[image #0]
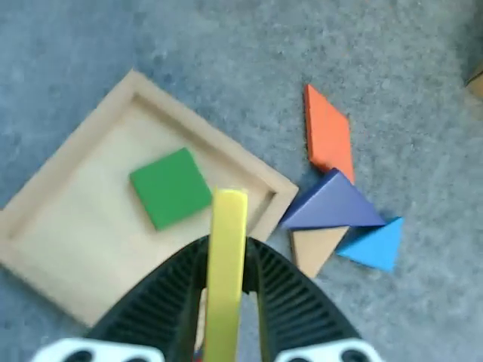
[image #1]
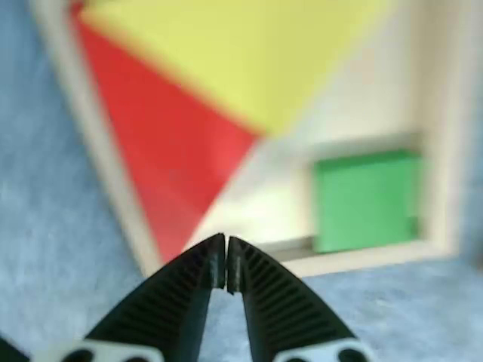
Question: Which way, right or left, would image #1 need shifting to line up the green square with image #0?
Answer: Left.

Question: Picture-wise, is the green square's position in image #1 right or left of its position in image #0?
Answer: Right.

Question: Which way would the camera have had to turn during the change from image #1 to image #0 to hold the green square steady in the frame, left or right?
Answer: Left.

